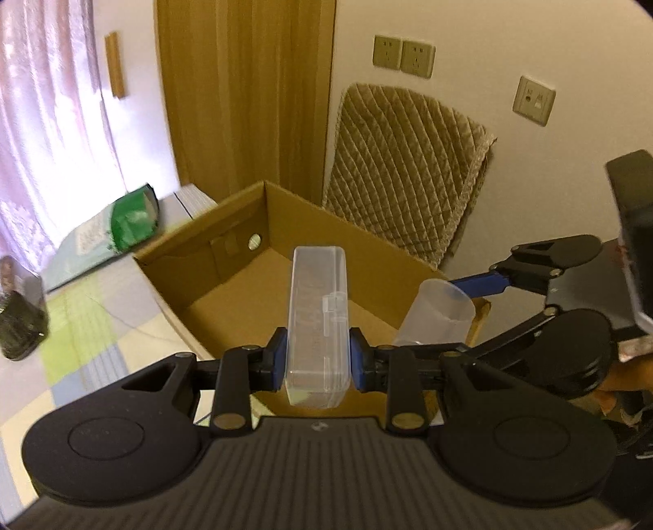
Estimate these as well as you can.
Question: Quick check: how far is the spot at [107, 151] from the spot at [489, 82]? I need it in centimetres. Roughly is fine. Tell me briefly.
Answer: 142 centimeters or so.

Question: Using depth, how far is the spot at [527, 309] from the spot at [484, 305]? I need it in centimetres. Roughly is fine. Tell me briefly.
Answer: I get 62 centimeters.

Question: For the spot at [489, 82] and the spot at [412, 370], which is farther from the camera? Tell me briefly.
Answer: The spot at [489, 82] is further.

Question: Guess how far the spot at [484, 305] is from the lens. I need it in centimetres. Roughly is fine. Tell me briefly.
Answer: It's about 27 centimeters away.

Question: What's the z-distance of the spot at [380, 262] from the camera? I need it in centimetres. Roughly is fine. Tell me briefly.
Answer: Estimated at 35 centimeters.

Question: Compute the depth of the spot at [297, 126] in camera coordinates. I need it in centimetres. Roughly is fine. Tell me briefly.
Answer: Somewhere near 80 centimeters.

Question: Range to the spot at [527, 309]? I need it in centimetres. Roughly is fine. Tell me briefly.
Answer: Around 71 centimeters.

